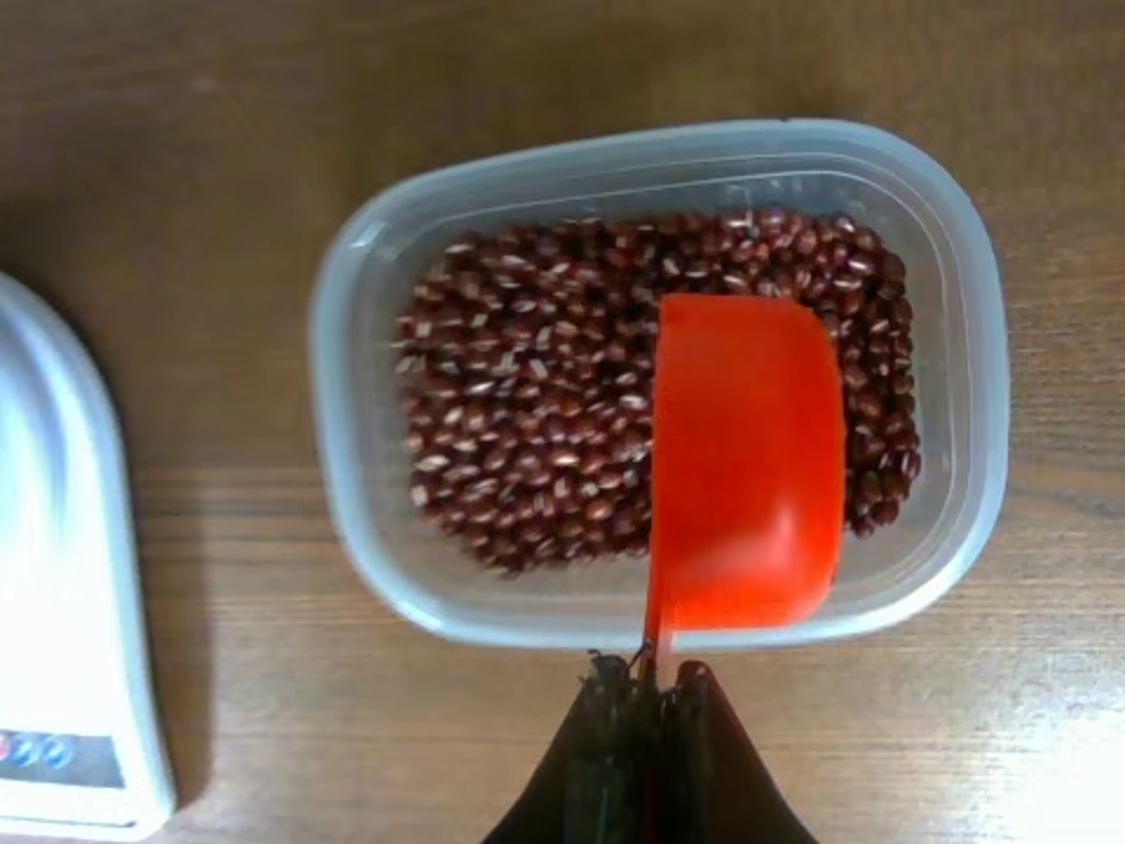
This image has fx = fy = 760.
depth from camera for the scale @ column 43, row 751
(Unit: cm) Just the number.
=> 28.4
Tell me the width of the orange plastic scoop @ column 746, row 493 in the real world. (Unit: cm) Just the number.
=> 2.9
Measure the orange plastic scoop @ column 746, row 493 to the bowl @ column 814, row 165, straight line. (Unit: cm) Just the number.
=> 9.2
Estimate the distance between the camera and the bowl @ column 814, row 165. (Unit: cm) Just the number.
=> 17.0
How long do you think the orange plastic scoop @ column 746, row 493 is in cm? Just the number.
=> 5.4
